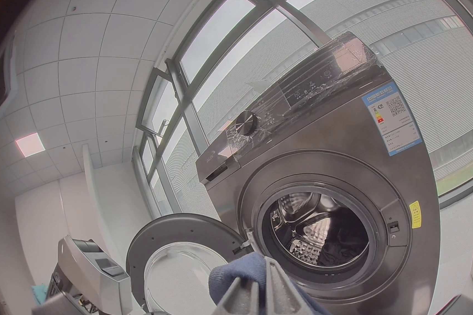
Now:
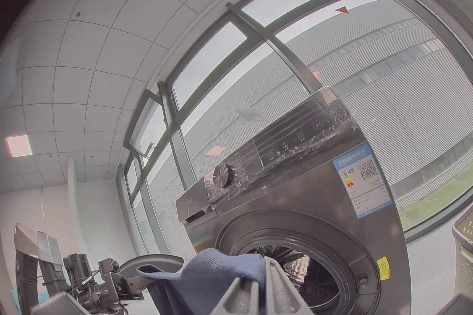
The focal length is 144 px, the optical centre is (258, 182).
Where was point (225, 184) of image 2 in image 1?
[249, 131]
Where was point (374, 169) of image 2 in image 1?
[402, 106]
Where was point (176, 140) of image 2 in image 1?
[189, 114]
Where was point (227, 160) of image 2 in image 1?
[250, 108]
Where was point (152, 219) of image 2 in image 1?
[169, 195]
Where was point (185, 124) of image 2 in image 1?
[198, 98]
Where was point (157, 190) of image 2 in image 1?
[173, 168]
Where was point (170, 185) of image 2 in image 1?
[187, 162]
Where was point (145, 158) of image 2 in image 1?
[159, 137]
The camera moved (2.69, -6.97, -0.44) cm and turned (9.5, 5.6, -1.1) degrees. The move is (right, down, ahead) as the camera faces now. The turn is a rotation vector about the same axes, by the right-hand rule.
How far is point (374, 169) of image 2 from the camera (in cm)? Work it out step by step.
Match in image 1: (402, 106)
Lens distortion: too large to triangulate
Depth by eye ≈ 19.5 cm
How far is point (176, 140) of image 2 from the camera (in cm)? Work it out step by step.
Match in image 1: (189, 114)
Lens distortion: too large to triangulate
Depth by eye ≈ 156.6 cm
